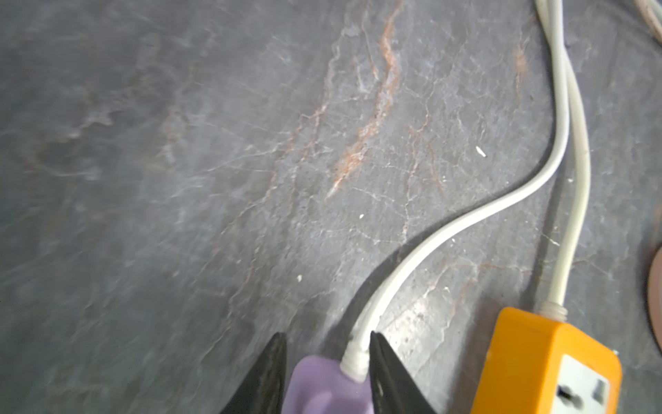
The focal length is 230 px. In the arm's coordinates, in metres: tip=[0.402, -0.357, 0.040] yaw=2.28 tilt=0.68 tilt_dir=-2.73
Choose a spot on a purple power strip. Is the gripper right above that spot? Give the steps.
Purple power strip: at (322, 387)
Going straight down, the gripper lands at: (314, 325)
Offset right in the picture ≈ 0.004 m
Offset up in the picture ≈ -0.025 m
Picture right, in the arm's axes = (cos(yaw), sin(yaw)) = (cos(2.28), sin(2.28)) = (-0.651, 0.759)
Picture up, in the arm's axes = (-sin(yaw), cos(yaw)) = (-0.759, -0.651)
Move = offset right · picture right + offset up · picture up = 0.004 · (-0.651, 0.759) + (-0.025) · (-0.759, -0.651) = (0.016, 0.019) m
New position = tip + move = (0.402, -0.357) + (0.016, 0.019) = (0.418, -0.338) m
Distance to move = √(0.016² + 0.019²) = 0.025 m
Lined up (within 0.02 m)? 0.025 ≥ 0.02, so no
